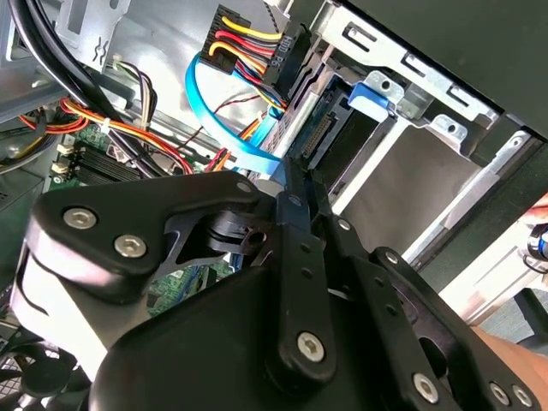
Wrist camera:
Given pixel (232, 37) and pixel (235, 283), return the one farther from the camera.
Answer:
pixel (232, 37)
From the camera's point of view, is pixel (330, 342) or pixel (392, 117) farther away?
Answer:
pixel (392, 117)
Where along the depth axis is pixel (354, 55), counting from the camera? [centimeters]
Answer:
12.1
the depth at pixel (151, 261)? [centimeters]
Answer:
7.0
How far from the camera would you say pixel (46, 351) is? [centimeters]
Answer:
33.2
